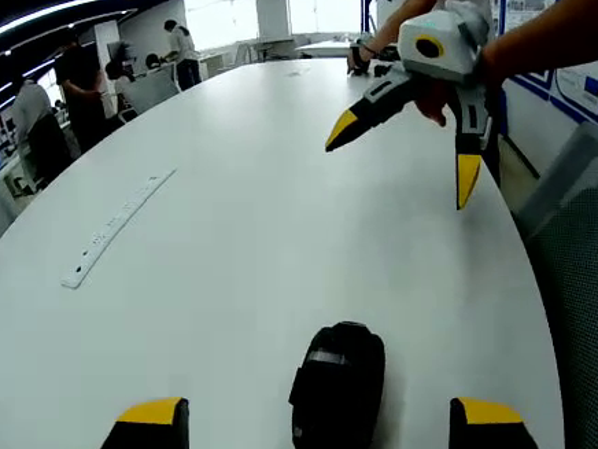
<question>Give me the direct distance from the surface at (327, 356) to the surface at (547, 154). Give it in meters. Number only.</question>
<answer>2.591</answer>
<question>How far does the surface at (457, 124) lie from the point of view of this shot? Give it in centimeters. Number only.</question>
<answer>22.7</answer>
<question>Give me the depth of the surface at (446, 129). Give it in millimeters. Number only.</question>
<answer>584</answer>
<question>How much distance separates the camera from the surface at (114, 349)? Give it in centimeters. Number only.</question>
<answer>23.5</answer>
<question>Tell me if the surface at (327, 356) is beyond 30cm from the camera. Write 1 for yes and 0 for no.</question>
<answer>0</answer>
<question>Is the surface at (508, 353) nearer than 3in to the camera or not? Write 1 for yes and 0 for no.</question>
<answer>0</answer>
